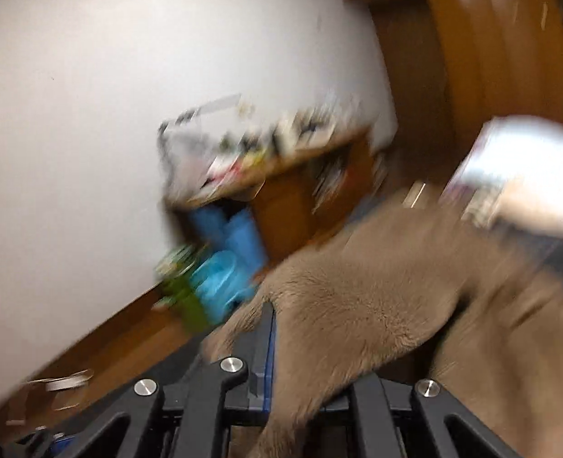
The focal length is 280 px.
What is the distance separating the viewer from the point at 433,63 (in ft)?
7.677

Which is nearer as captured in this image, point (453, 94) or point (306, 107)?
point (306, 107)

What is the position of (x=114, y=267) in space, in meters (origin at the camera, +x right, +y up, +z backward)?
(-0.706, -0.157, -1.032)

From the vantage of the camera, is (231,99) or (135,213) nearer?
(135,213)

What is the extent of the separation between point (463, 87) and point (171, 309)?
9.958ft

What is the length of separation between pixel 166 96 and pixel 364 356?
1375 mm

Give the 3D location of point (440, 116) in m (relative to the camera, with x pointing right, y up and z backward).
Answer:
(1.767, 1.278, -2.614)

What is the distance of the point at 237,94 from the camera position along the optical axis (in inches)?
56.07

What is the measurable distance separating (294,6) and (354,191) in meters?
1.534

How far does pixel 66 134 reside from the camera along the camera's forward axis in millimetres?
839

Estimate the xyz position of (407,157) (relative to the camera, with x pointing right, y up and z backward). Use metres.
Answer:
(1.196, 0.686, -2.427)

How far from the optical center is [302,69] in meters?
1.767

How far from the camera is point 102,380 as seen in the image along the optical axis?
2.874 ft

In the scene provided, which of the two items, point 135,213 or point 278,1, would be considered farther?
point 278,1

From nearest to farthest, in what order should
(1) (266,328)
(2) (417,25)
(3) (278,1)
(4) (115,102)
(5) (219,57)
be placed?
(1) (266,328)
(4) (115,102)
(5) (219,57)
(3) (278,1)
(2) (417,25)

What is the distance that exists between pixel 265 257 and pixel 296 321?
1215 mm

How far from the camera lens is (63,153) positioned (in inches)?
33.14

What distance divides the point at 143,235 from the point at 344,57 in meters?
2.199

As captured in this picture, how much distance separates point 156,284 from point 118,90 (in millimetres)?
898

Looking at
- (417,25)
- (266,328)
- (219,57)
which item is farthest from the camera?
(417,25)

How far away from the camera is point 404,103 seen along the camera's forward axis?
9.539ft

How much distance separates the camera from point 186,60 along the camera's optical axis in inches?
46.71

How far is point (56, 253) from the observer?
0.850 meters
